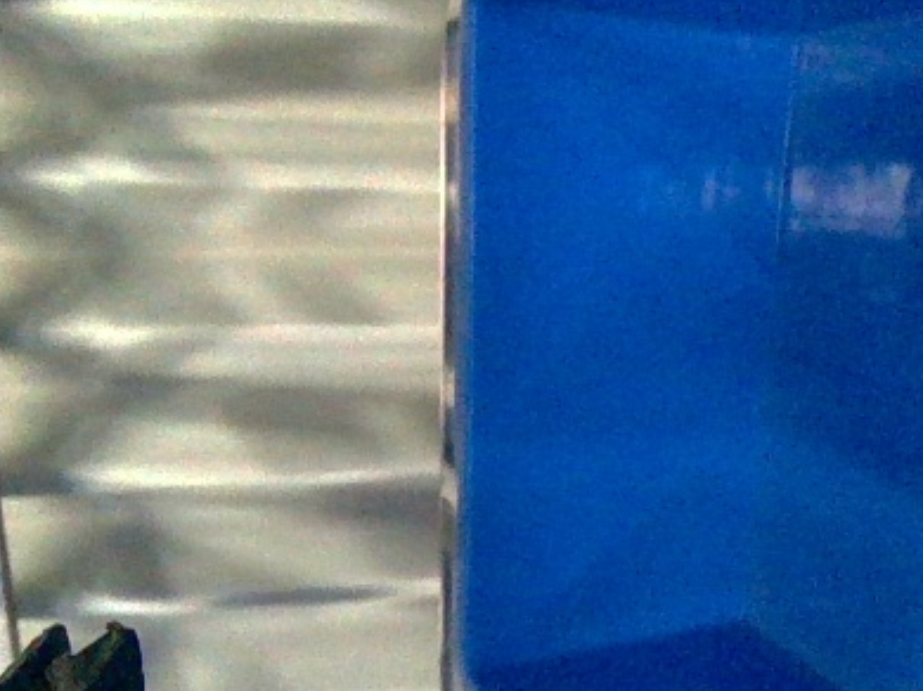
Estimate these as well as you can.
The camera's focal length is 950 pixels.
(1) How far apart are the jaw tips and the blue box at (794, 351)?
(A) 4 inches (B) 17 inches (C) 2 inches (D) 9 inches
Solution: B
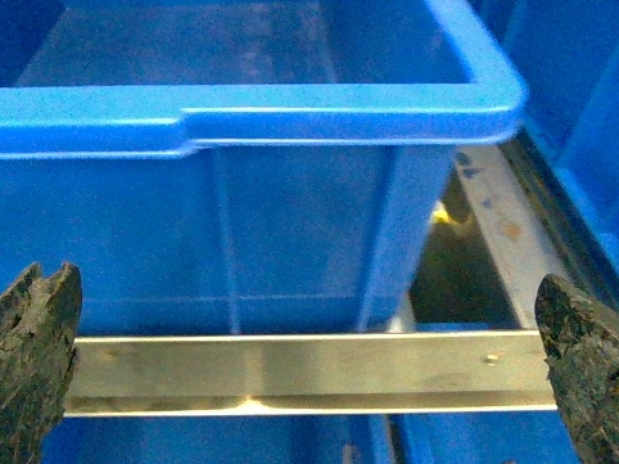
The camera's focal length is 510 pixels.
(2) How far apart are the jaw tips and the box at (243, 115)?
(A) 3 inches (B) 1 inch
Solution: A
